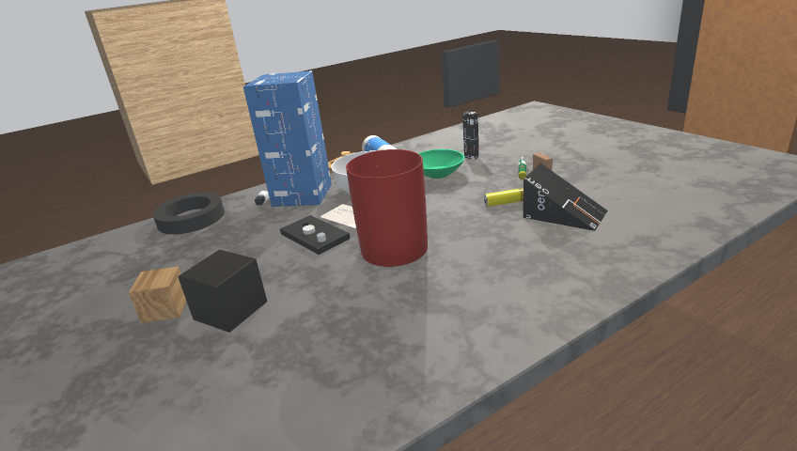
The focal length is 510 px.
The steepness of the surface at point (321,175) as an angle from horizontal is 90°.
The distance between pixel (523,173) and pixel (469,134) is 15.0 cm.
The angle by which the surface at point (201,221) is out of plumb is 1°.
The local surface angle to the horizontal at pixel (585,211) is 31°.
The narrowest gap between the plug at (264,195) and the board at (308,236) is 11.7 cm.
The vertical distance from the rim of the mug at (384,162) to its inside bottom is 12.2 cm.
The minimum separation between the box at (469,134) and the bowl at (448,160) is 4.3 cm.
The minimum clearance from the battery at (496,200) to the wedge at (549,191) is 0.9 cm.
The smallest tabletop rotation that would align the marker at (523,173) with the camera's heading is 15°.
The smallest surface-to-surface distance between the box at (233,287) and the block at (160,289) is 2.1 cm.
